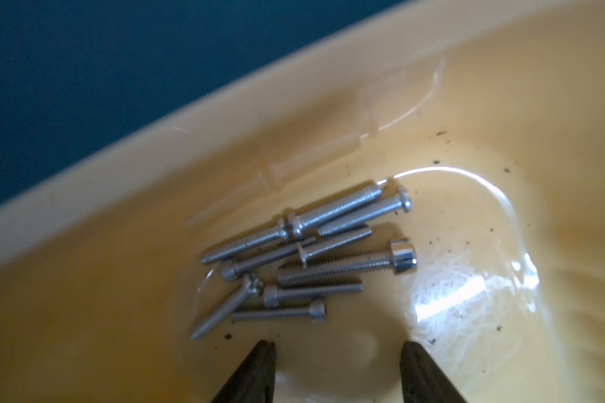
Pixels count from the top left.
Quick one: lateral offset from the jaws to the short screw at (251, 288) (cm)? Roughly is fine.
3 centimeters to the left
Is the long screw at (308, 251) positioned less than 6 centimeters from the arm's fingertips? Answer yes or no.
Yes
How far is the short screw at (251, 288) from the tool's pointing line, up or down, in the wrist camera image (cm)? Roughly is fine.
3 centimeters up
Camera-to-short screw at (251, 288) range (cm)? Roughly is fine.
About 9 centimeters
